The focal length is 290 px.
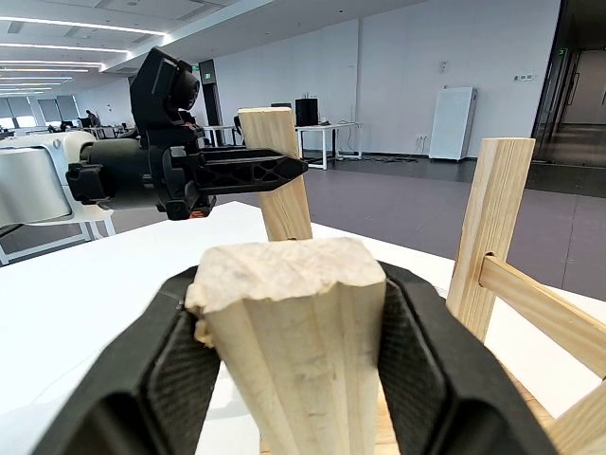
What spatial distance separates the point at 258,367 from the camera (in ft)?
0.25

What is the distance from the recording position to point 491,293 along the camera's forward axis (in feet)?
0.74

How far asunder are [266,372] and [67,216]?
0.22 meters

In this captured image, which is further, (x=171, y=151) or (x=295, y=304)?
(x=171, y=151)

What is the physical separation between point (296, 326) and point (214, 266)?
0.086ft

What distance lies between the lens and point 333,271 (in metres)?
0.07

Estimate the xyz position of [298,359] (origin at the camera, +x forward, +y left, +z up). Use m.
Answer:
(0.075, 0.001, -0.030)

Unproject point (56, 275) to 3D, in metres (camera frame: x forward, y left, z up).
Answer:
(0.502, 0.427, -0.052)

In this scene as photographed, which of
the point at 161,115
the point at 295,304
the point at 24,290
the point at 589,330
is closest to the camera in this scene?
the point at 295,304

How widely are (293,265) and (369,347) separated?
31 millimetres

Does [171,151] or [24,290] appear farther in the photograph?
[24,290]

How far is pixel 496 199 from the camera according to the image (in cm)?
19.6

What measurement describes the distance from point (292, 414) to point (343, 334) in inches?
1.37

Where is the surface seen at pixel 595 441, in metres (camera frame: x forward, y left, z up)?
(0.138, -0.147, -0.098)

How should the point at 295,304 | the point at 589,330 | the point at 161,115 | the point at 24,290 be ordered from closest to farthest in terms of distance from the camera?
the point at 295,304, the point at 589,330, the point at 161,115, the point at 24,290

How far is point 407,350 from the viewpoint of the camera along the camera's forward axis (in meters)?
0.07

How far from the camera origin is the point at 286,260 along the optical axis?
7.6 cm

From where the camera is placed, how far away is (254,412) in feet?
0.29

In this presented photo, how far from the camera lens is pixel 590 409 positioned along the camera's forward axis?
14.3 centimetres

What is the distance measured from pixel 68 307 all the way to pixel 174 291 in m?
0.46

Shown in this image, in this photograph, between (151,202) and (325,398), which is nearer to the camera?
(325,398)

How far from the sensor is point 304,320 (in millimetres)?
69

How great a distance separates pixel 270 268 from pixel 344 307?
21 mm
